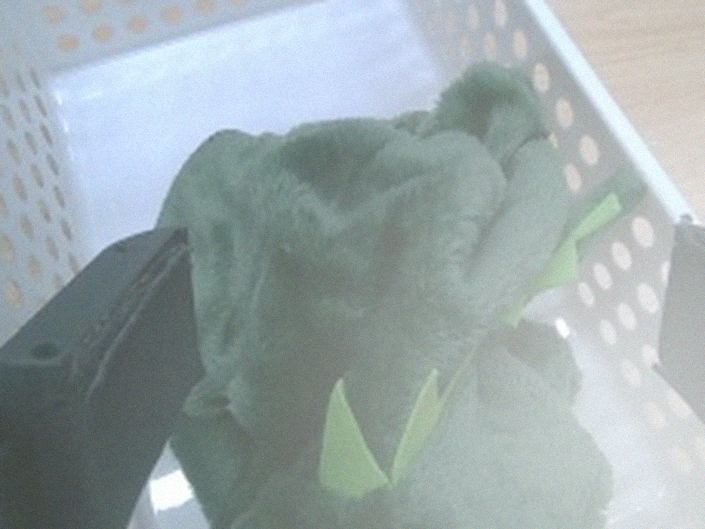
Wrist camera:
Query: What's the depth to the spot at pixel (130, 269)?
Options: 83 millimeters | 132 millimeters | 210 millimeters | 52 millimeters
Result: 83 millimeters
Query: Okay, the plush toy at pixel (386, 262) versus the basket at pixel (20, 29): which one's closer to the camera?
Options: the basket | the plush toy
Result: the plush toy
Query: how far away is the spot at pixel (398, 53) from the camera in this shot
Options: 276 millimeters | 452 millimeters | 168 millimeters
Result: 276 millimeters
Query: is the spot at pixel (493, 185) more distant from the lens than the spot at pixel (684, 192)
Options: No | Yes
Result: No
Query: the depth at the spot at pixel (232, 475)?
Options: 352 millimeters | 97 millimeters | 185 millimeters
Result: 185 millimeters
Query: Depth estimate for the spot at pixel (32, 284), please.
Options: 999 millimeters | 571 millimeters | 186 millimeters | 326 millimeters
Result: 186 millimeters
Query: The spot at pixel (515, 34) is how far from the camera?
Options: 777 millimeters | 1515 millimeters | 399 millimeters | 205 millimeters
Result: 205 millimeters
